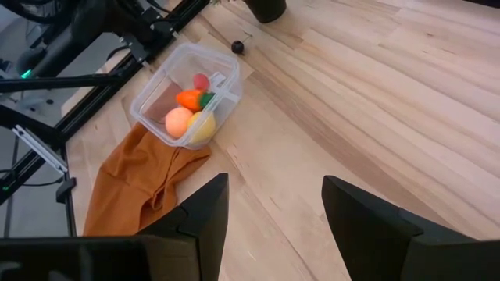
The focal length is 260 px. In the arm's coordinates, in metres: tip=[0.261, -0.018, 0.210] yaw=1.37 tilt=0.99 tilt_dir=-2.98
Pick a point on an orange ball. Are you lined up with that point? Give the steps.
Orange ball: pixel (177, 117)
Spot straight below the gripper: (353, 252)
Gap right in the picture ~ -0.229 m
Gap up in the picture ~ 0.217 m
Picture right, in the arm's axes = (cos(yaw), sin(yaw)) = (cos(1.37), sin(1.37)) = (0.199, 0.980)
Picture up, in the arm's axes = (-sin(yaw), cos(yaw)) = (-0.980, 0.199)
Move = gap right * picture right + gap up * picture up = -0.229 * (0.199, 0.980) + 0.217 * (-0.980, 0.199) = (-0.258, -0.181) m
Goal = tip + move = (0.261, -0.018) + (-0.258, -0.181) = (0.003, -0.199) m
Distance to move = sqrt((-0.258)**2 + (-0.181)**2) = 0.315 m
Lined up (within 0.02 m)? 0.315 >= 0.02, so no
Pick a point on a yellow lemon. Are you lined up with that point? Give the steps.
Yellow lemon: pixel (205, 132)
Spot straight below the gripper: (353, 252)
Gap right in the picture ~ -0.181 m
Gap up in the picture ~ 0.185 m
Picture right, in the arm's axes = (cos(yaw), sin(yaw)) = (cos(1.37), sin(1.37)) = (0.199, 0.980)
Picture up, in the arm's axes = (-sin(yaw), cos(yaw)) = (-0.980, 0.199)
Move = gap right * picture right + gap up * picture up = -0.181 * (0.199, 0.980) + 0.185 * (-0.980, 0.199) = (-0.217, -0.141) m
Goal = tip + move = (0.261, -0.018) + (-0.217, -0.141) = (0.044, -0.159) m
Distance to move = sqrt((-0.217)**2 + (-0.141)**2) = 0.259 m
Lined up (within 0.02 m)? 0.259 >= 0.02, so no
